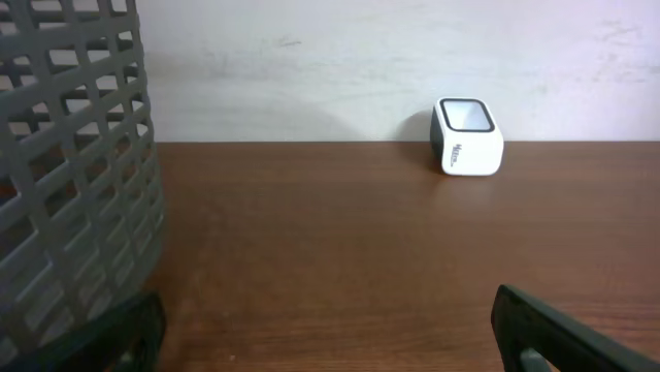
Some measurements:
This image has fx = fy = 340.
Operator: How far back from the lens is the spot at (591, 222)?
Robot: 412 mm
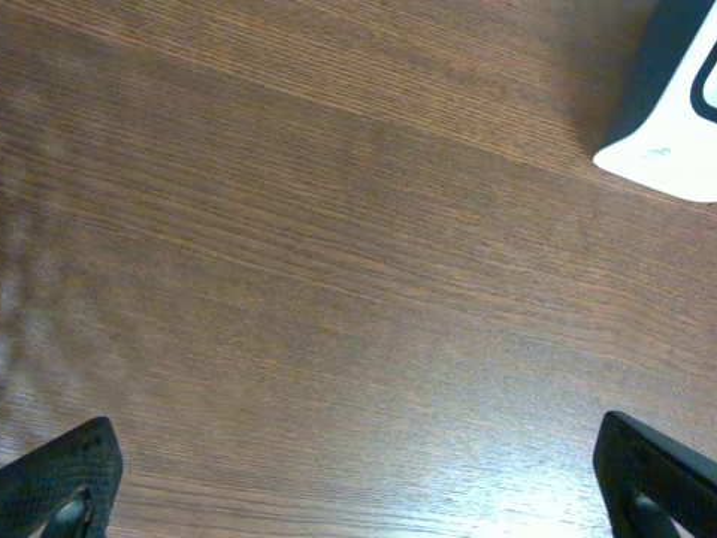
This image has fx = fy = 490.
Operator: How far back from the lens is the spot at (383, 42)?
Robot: 287 mm
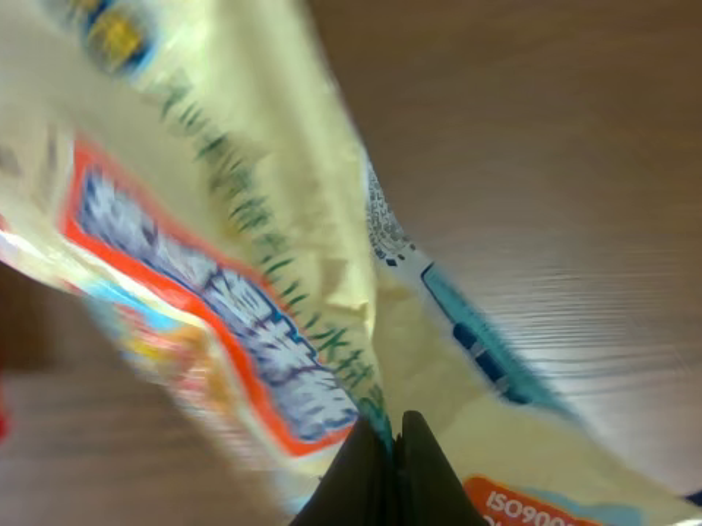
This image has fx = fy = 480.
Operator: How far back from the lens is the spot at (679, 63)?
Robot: 218 mm
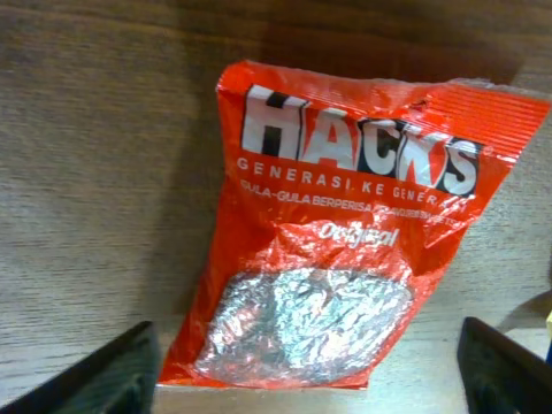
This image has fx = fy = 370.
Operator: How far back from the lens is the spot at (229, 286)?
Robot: 131 mm
